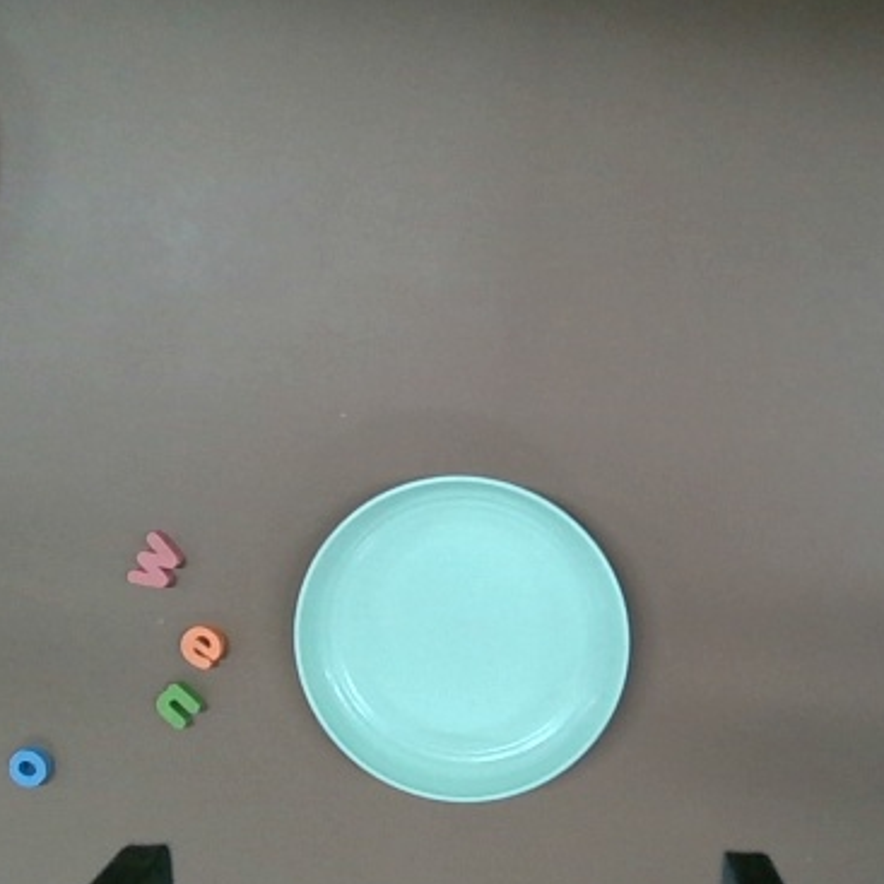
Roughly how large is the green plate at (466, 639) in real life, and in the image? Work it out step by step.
Actual size ~ 19.9 cm
Endpoints: (295, 639), (629, 639)
Apparent size = 629 - 295 = 334 px
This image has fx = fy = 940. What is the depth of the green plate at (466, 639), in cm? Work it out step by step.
Depth = focal length * actual size / apparent size = 940 * 19.9 / 334 = 56.0 cm
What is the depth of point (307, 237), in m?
0.54
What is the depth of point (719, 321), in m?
0.54
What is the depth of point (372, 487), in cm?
56.5
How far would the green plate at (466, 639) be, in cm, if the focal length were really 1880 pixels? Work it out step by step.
Depth = focal length * actual size / apparent size = 1880 * 19.9 / 334 = 112.0 cm
